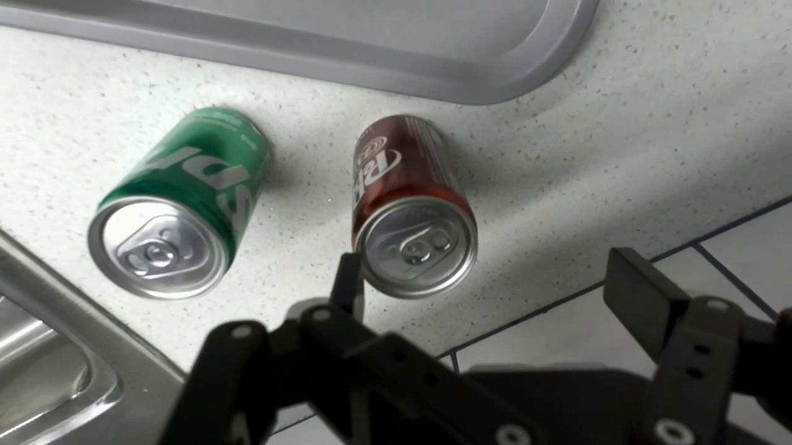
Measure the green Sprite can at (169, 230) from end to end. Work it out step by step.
True size ~ 10.9 cm
Endpoints: (117, 284), (264, 135)
Apparent size = sqrt((264 - 117)**2 + (284 - 135)**2) = 209 px
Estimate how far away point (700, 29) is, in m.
0.259
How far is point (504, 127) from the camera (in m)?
0.280
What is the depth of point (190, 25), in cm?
22.7
